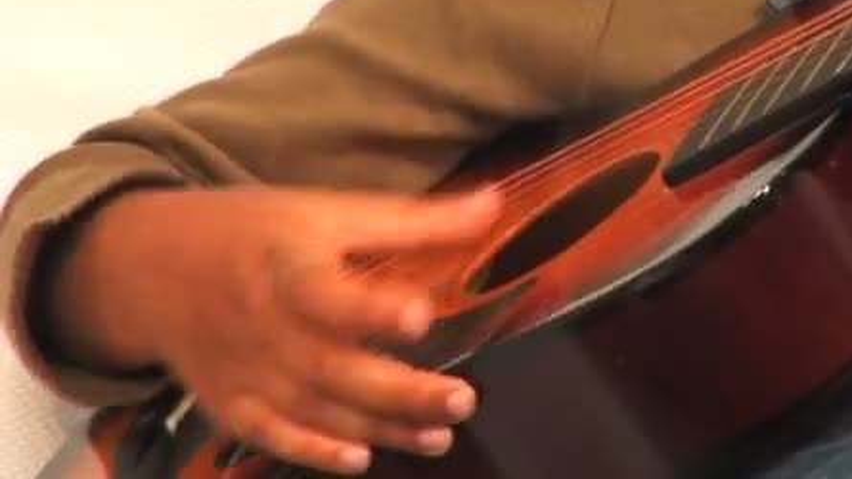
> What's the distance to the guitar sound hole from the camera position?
around 78.4 centimetres
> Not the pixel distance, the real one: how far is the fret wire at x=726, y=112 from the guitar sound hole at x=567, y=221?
around 6.5 centimetres
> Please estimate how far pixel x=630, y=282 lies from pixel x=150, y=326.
around 17.5 centimetres
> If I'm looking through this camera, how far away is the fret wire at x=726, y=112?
around 77.3 centimetres
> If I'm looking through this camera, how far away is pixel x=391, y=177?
around 88.7 centimetres
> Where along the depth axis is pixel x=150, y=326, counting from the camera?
around 78.4 centimetres
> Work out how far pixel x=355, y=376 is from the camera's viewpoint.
around 70.5 centimetres
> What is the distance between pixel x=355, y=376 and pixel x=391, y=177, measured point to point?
around 19.2 centimetres
